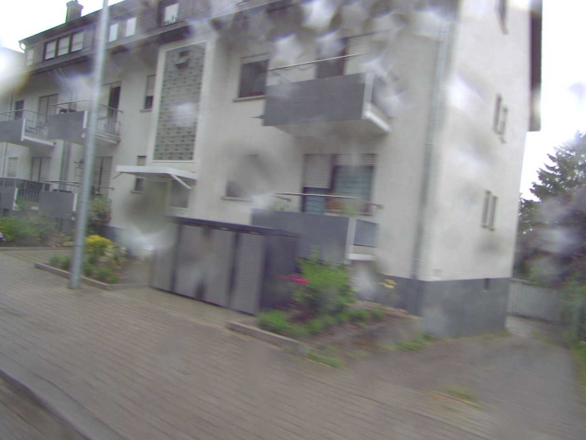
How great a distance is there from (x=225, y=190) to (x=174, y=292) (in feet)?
17.1

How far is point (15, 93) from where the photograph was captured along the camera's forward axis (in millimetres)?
21815

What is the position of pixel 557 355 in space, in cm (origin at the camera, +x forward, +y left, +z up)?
(1088, -757, -373)

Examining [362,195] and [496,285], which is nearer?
[362,195]

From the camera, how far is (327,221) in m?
8.25

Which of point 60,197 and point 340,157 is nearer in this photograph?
point 340,157

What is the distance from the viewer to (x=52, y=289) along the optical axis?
713cm

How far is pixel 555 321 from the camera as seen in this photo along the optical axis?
24.1 meters

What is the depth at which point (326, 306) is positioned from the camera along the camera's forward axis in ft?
20.2

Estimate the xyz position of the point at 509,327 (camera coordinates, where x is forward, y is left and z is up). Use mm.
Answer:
(18054, -10141, -4817)

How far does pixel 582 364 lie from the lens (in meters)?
9.50

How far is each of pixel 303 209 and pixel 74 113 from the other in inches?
393

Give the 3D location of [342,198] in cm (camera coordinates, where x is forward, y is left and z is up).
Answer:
(814, -101, 42)

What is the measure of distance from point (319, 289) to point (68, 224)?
603 inches

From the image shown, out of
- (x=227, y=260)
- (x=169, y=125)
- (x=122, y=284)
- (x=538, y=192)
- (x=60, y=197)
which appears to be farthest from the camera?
(x=538, y=192)

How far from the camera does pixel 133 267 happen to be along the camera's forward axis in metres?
9.09

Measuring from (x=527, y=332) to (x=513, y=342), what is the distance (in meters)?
5.66

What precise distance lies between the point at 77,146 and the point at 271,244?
1479 centimetres

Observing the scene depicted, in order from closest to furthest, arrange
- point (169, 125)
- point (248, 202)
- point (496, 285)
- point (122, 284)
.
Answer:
point (122, 284) → point (248, 202) → point (169, 125) → point (496, 285)

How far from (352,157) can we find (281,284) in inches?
171

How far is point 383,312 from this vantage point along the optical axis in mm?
7801

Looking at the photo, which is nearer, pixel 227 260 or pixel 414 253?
pixel 227 260

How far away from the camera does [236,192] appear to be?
1299 cm
